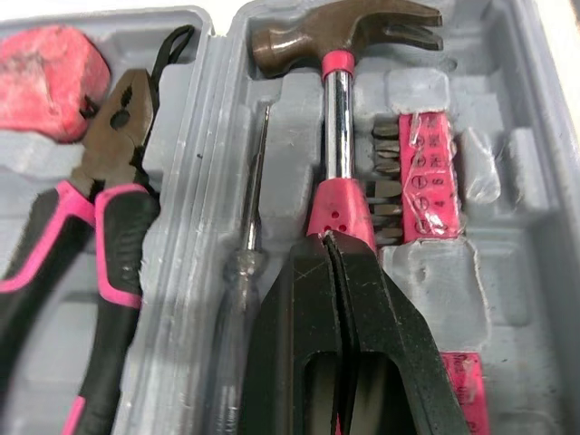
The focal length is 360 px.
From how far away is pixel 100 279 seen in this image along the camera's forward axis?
116 mm

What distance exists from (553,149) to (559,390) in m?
0.07

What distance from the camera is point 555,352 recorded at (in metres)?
0.10

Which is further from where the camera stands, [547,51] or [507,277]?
[547,51]

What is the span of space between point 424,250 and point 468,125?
5.3 centimetres

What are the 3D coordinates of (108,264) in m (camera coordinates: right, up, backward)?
(-0.060, -0.017, -0.118)

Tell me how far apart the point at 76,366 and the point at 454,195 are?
13.4cm

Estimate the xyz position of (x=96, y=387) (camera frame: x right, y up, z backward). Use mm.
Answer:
(-57, -51, -104)

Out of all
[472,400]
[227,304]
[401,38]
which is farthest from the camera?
[401,38]

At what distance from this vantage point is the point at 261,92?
5.67 inches

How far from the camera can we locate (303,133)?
0.434 feet

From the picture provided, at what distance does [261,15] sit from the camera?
0.15 metres

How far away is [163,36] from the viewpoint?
0.531ft

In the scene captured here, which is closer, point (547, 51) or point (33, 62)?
point (547, 51)

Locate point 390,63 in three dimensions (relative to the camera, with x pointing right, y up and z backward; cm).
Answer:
(4.2, 6.3, -14.8)

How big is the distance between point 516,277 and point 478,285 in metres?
0.02

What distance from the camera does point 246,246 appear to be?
0.12m

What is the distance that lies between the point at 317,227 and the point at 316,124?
4.4 cm

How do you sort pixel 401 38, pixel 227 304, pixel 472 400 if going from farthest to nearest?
pixel 401 38, pixel 227 304, pixel 472 400

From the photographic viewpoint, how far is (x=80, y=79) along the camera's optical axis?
0.495ft

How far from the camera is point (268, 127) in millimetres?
135

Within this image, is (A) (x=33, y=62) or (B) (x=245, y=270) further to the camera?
(A) (x=33, y=62)

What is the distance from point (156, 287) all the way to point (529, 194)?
124 mm
